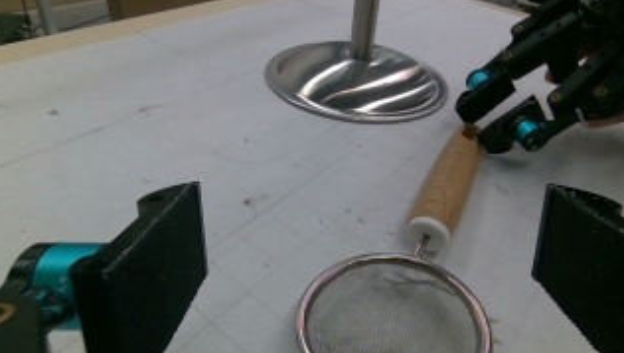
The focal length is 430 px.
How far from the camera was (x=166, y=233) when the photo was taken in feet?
0.268

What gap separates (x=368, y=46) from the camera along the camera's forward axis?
1.106 ft

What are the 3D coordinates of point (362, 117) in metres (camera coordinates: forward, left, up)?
(0.299, -0.035, 0.041)

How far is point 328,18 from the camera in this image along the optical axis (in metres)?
0.481

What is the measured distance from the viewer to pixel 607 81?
0.232 metres

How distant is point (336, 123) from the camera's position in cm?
29.7

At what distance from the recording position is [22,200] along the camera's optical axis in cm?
21.2

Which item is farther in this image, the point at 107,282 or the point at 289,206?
the point at 289,206

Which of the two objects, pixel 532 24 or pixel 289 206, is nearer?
pixel 289 206

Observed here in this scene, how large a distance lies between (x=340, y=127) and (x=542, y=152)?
0.139 meters

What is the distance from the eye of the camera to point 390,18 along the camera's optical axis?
49.8cm

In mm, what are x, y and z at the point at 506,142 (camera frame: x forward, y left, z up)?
(259, -120, 21)

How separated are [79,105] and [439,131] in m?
0.245

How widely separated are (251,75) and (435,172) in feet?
0.594

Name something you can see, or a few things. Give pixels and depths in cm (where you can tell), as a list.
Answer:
- wooden handle (449, 180): 22.1 cm
- small mesh strainer (393, 334)

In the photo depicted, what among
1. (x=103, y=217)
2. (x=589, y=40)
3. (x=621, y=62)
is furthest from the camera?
(x=589, y=40)

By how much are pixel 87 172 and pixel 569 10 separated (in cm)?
30.1

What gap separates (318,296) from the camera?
0.176 metres
